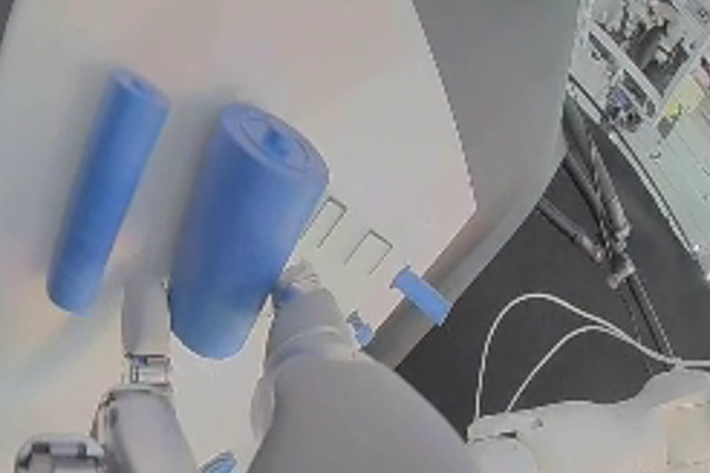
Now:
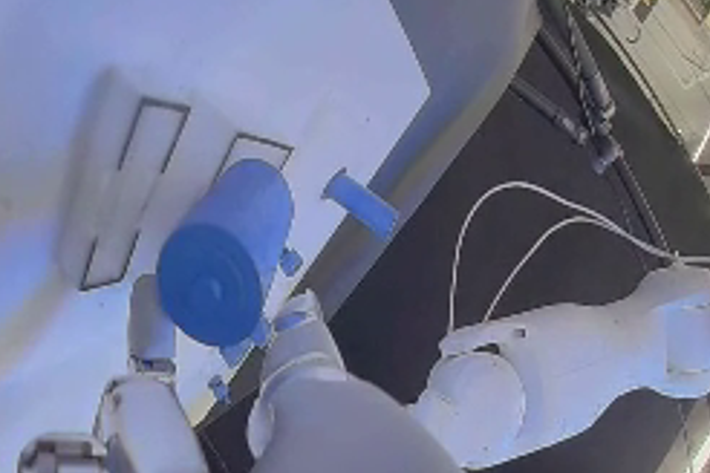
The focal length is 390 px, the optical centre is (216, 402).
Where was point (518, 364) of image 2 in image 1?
[534, 448]
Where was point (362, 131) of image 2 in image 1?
[425, 236]
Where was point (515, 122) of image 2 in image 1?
[539, 240]
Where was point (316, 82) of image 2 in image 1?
[407, 196]
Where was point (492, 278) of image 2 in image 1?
[514, 377]
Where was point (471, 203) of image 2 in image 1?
[498, 310]
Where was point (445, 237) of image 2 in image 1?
[473, 344]
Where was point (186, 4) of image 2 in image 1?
[357, 134]
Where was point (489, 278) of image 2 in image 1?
[511, 377]
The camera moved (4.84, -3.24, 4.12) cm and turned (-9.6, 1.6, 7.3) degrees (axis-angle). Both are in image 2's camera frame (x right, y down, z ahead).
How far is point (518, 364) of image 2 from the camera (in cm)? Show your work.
In image 1: (534, 448)
Lens distortion: too large to triangulate
Estimated depth ≈ 30.1 cm
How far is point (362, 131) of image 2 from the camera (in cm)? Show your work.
In image 1: (425, 236)
Lens distortion: too large to triangulate
Estimated depth ≈ 20.5 cm
